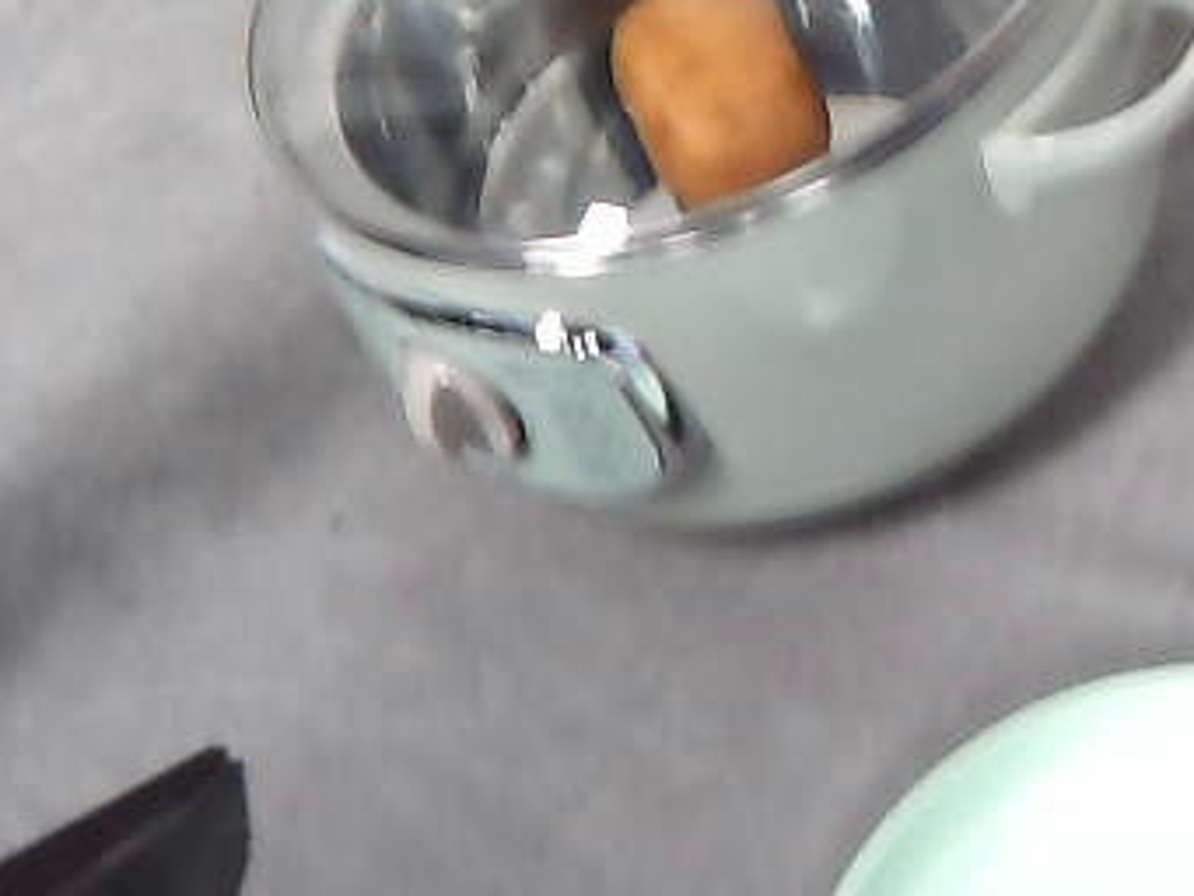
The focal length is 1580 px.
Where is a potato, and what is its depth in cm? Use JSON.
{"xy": [709, 68], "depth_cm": 45.2}
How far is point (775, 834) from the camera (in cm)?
41.5
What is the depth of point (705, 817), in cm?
42.3
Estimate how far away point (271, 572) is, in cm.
51.4
